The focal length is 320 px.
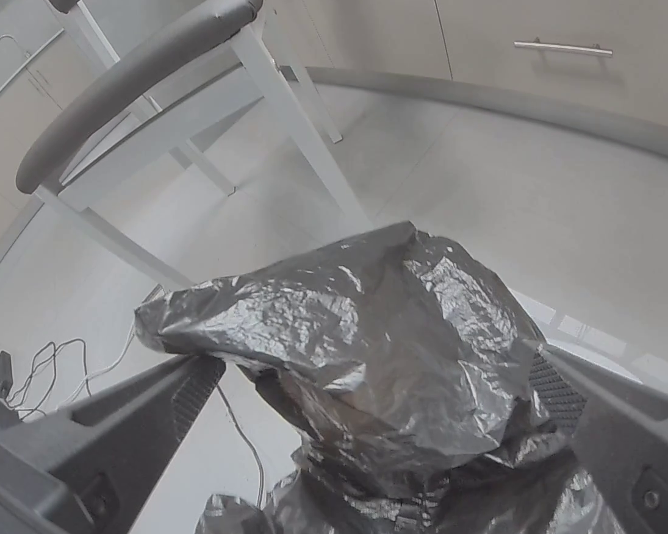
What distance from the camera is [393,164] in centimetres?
64.9

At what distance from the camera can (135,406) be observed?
63 mm

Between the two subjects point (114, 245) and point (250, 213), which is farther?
point (250, 213)

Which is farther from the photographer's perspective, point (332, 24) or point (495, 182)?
point (332, 24)

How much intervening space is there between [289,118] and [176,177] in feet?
3.013

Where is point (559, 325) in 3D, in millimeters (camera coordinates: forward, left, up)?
(380, -305, -95)

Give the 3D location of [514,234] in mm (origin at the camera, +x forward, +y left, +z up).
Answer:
(464, -292, 43)

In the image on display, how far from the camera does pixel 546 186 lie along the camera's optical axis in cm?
47.0

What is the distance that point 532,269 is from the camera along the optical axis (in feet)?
1.404

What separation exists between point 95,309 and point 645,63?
1386 mm

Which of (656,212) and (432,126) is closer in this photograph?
(656,212)

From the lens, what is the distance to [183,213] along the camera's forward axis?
0.916 metres

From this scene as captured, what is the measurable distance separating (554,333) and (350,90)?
0.848 m

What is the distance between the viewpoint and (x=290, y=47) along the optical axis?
543 mm

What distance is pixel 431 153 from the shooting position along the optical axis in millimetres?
618

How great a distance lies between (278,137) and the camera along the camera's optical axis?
903 millimetres

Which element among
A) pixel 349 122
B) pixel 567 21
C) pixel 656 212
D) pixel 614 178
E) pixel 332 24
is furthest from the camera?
pixel 349 122

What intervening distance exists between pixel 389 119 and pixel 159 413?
0.794 meters

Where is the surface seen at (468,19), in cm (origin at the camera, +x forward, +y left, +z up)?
(39.0, -22.3, 40.4)

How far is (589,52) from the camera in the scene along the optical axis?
28.4 cm

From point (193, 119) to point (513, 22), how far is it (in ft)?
1.590

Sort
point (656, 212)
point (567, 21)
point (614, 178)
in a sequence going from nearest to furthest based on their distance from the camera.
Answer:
point (567, 21) < point (656, 212) < point (614, 178)

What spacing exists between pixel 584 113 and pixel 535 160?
0.136 m
